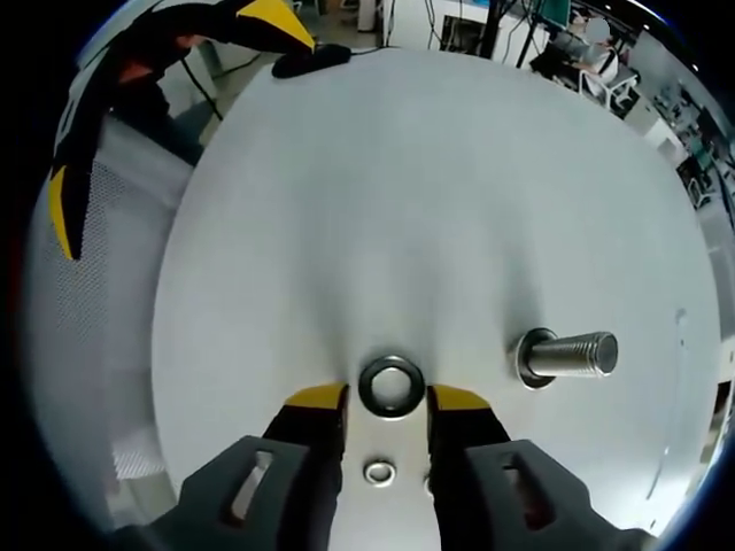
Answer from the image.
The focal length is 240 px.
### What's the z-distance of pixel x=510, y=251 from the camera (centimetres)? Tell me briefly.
The z-distance from the camera to pixel x=510, y=251 is 14.7 cm.

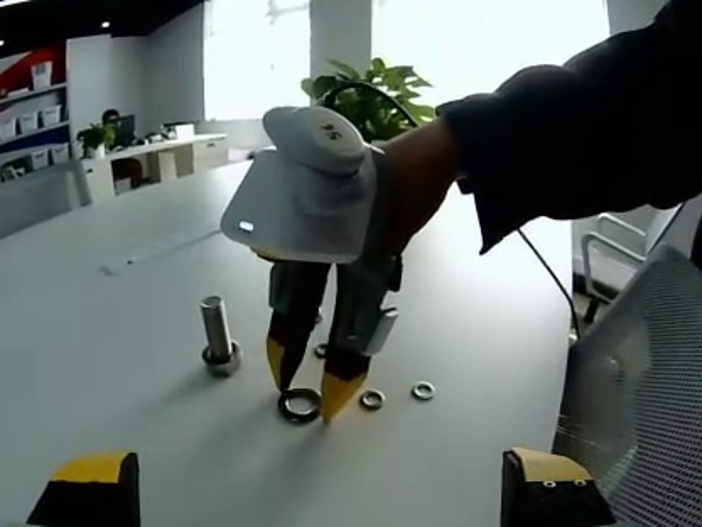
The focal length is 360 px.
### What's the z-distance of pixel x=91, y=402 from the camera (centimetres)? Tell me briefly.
The z-distance from the camera to pixel x=91, y=402 is 23.3 cm.

